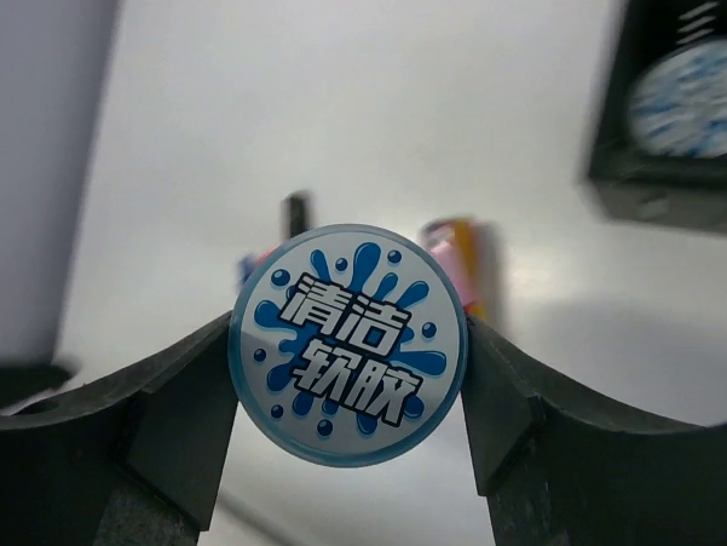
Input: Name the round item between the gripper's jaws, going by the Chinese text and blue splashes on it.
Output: A tub of cleaning gel
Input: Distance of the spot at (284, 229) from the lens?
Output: 48.4 centimeters.
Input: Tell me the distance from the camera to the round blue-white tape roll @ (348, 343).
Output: 12.4 centimeters.
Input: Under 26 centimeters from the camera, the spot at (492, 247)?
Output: No.
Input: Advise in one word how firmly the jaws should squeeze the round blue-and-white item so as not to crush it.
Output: Gently
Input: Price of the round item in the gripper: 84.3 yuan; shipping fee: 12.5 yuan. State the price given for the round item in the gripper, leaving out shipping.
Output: 84.3 yuan
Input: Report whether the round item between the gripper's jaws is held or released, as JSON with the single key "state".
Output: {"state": "held"}
